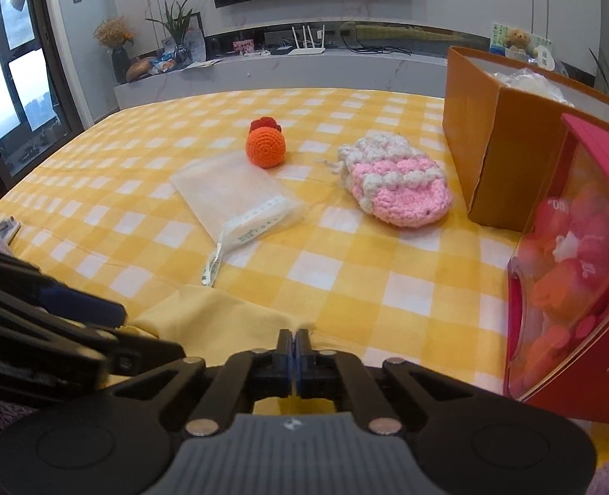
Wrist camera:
Operator: In this picture, how far from the camera is the point at column 460, row 289?
Robot: 17.9 cm
Operator: Give the depth of the point at column 113, row 270 relative to the camera.
Robot: 21.9 cm
Operator: Which is nearest the camera out of the point at column 365, row 104 and the point at column 513, row 370?
Robot: the point at column 513, row 370
Operator: From the camera, how far is the point at column 237, row 24?
Robot: 162.9 cm
Operator: Which one is more distant from the lens: the point at column 446, row 157 or the point at column 402, row 323?
Robot: the point at column 446, row 157
